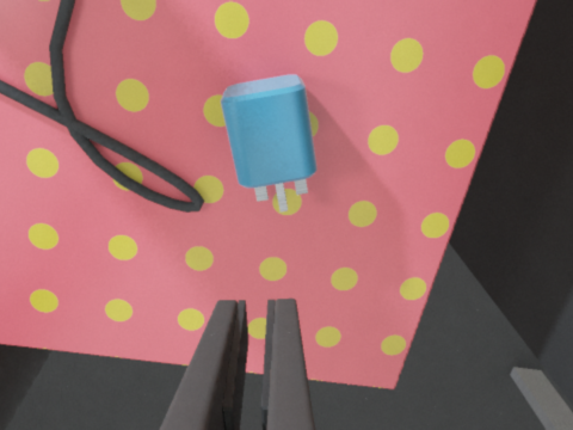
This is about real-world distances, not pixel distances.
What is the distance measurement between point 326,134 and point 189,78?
78 mm

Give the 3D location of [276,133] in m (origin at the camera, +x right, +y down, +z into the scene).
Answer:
(-0.005, -0.038, 0.224)

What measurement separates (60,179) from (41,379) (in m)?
1.473

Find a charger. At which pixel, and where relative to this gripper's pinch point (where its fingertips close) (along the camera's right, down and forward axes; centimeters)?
(270, 135), offset (0.0, -6.5, 9.4)

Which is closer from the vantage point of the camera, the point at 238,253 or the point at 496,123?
the point at 238,253

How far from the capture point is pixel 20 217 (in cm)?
27.7

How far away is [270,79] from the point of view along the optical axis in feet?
0.805

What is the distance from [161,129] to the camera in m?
0.260

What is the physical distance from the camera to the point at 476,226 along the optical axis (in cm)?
57.3

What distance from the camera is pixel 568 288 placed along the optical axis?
0.409m

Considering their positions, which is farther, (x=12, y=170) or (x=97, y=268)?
(x=97, y=268)

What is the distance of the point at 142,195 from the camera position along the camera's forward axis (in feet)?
0.881

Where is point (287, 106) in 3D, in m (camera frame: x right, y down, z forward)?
(0.000, -0.049, 0.219)

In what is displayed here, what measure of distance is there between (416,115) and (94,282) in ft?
0.700

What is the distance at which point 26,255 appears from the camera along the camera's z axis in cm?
28.7

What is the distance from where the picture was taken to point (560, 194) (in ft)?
1.435

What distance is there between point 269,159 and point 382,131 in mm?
74

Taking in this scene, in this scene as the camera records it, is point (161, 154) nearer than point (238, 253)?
Yes
